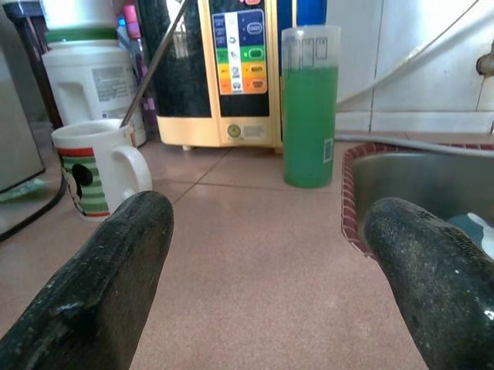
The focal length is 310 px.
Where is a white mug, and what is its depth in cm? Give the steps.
Pixel: (105, 169)
Edges: (66, 179), (139, 152)
Span in pixels = √((139 - 66)² + (179 - 152)²) = 78 px
Actual span ≈ 8.1 cm
Distance = focal length · actual span / span in pixels = 310 · 8.1 / 78 = 32.2 cm
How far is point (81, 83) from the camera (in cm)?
46.7
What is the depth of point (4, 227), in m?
0.33
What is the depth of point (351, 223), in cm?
29.3
